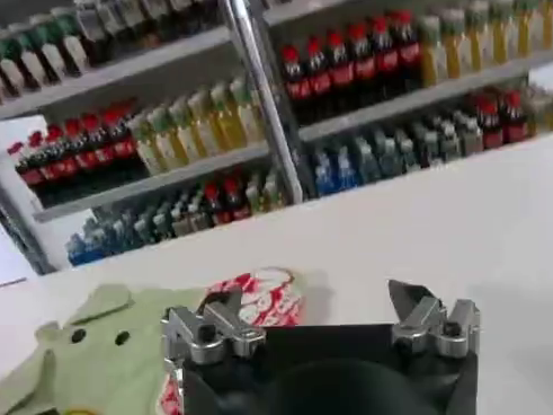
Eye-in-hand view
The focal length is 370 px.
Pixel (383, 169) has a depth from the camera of 1.24m.
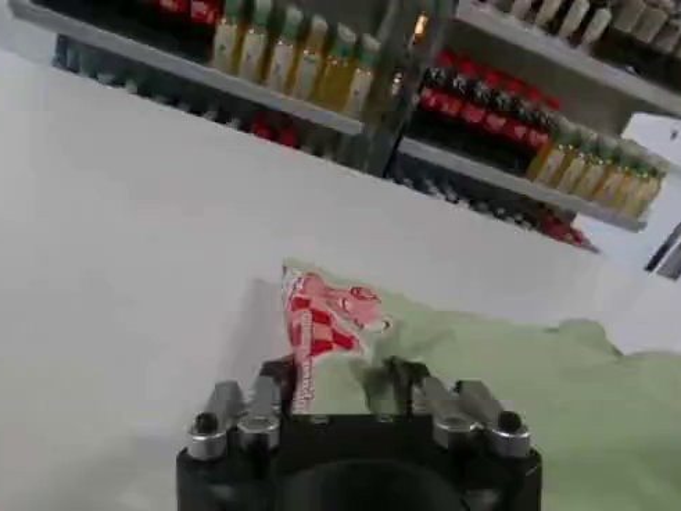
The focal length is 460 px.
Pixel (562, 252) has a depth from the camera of 0.61m.
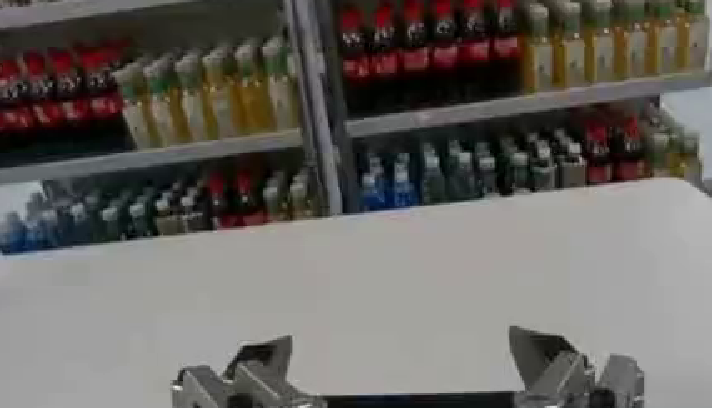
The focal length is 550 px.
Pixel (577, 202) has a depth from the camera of 0.61m.
